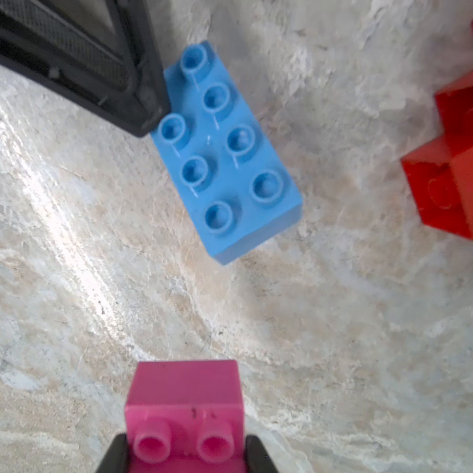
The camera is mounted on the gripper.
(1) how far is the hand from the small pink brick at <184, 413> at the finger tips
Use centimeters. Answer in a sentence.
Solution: Measured from the fingertips, the small pink brick at <184, 413> is 2 centimeters away.
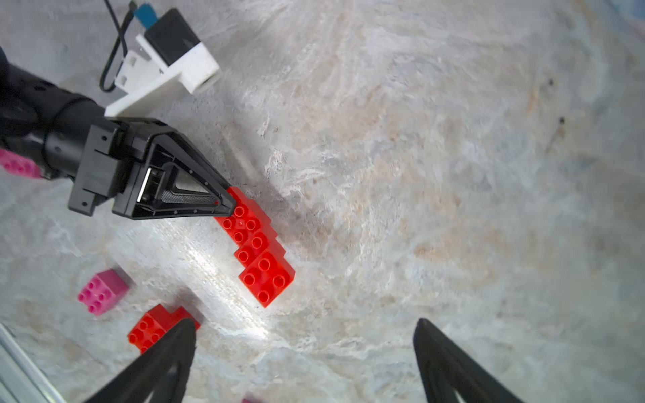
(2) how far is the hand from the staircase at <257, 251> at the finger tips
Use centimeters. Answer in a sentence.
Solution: Measured from the fingertips, the staircase at <257, 251> is 12 centimeters away.
